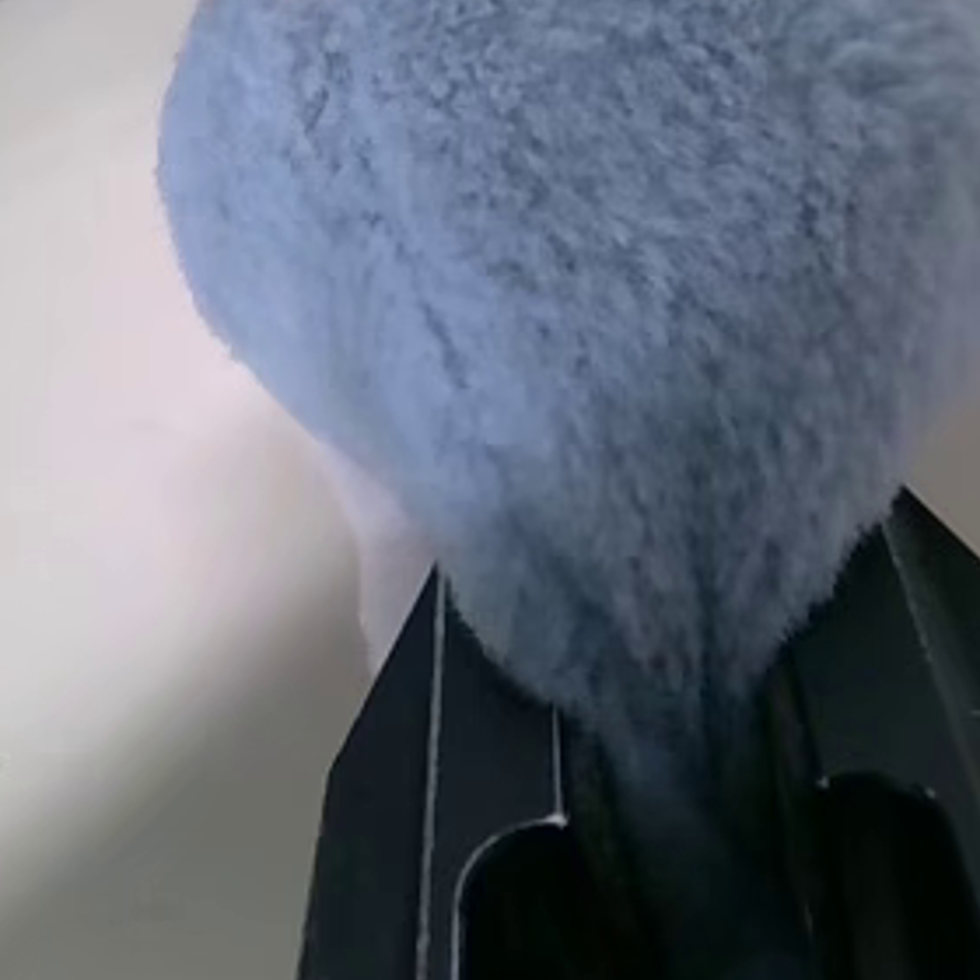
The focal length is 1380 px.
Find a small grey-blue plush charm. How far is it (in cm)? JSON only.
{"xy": [593, 204], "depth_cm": 6.6}
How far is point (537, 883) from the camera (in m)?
0.063
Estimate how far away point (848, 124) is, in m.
0.069
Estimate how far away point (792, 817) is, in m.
0.065
